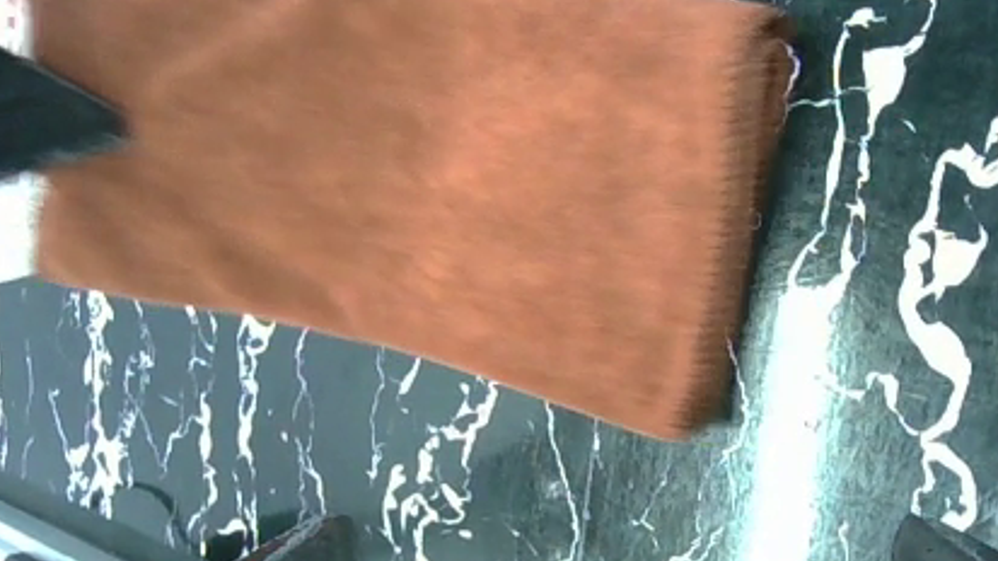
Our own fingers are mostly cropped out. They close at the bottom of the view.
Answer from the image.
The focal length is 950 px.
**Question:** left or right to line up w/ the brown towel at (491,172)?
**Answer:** left

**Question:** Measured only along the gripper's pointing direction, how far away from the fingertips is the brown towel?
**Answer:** 0.202m

